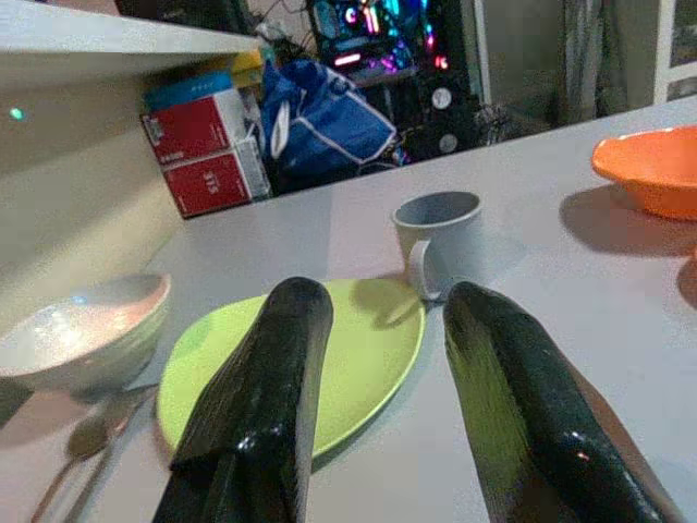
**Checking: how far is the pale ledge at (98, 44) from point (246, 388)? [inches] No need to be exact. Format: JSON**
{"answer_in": 19}

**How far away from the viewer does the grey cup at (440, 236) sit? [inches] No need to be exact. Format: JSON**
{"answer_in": 14}

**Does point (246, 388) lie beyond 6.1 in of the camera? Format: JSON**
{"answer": false}

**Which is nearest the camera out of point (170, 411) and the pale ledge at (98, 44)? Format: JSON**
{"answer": "point (170, 411)"}

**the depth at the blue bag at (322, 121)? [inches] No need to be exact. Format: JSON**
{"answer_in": 35}

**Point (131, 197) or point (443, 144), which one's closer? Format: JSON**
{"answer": "point (131, 197)"}

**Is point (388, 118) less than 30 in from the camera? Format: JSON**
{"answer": false}

